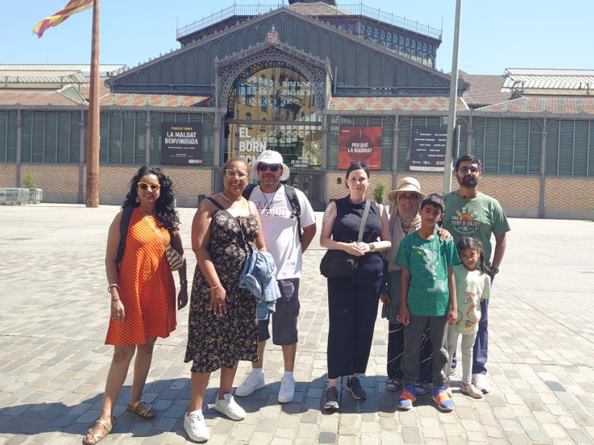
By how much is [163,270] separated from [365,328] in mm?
1651

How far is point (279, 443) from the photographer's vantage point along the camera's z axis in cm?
353

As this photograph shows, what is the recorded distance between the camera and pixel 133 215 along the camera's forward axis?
369cm

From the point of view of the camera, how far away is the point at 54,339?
567 cm

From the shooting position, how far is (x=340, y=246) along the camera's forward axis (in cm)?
401

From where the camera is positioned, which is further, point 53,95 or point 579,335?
point 53,95

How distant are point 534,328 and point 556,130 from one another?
28037 mm

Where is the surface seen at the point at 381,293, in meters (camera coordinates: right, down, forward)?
(0.69, 0.59, 4.41)

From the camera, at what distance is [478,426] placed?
151 inches

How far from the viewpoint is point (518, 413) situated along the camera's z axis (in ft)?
13.3

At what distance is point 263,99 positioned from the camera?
33.2 metres

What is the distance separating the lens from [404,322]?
419cm

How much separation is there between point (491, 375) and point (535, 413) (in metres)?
0.87

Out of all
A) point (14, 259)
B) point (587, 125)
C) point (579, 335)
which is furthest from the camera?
point (587, 125)

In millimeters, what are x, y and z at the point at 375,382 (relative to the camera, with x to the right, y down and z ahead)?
(688, 1409, 4722)

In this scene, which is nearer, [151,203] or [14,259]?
[151,203]

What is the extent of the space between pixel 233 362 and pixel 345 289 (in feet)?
3.43

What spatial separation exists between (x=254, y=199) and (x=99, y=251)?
941 centimetres

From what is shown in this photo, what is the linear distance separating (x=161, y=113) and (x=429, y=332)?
102ft

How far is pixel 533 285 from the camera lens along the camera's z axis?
960 cm

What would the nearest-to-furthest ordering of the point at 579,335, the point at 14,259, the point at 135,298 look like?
the point at 135,298 → the point at 579,335 → the point at 14,259

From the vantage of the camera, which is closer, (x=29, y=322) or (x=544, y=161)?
(x=29, y=322)

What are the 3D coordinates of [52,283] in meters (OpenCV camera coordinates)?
(-3.96, 0.98, 8.71)
